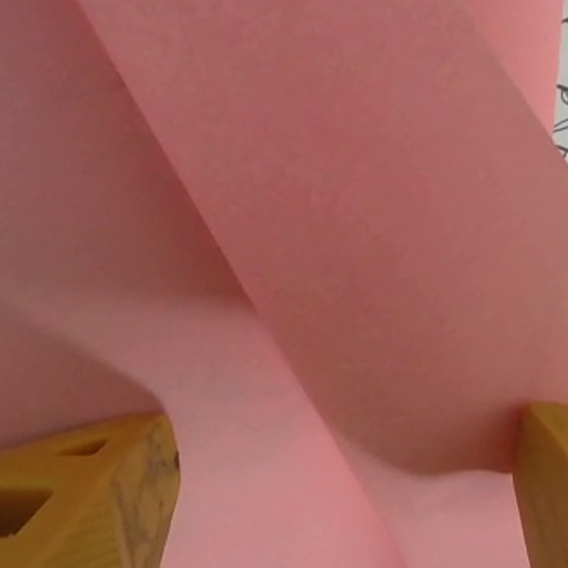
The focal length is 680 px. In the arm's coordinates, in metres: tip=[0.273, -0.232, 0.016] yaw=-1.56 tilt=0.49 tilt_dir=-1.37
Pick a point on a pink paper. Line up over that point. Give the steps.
Pink paper: at (396, 213)
Going straight down, the gripper lands at: (335, 434)
Offset right in the picture ≈ 0.007 m
Offset up in the picture ≈ 0.033 m
Picture right, in the arm's axes = (cos(yaw), sin(yaw)) = (cos(-1.56), sin(-1.56)) = (0.011, -1.000)
Picture up, in the arm's axes = (-sin(yaw), cos(yaw)) = (1.000, 0.011)
Move = offset right × picture right + offset up × picture up = 0.007 × (0.011, -1.000) + 0.033 × (1.000, 0.011) = (0.033, -0.007) m
Goal = tip + move = (0.273, -0.232) + (0.033, -0.007) = (0.306, -0.239) m
Length of the move = √(0.033² + (-0.007)²) = 0.034 m
Lined up to begin with (within 0.02 m)? 0.034 ≥ 0.02, so no
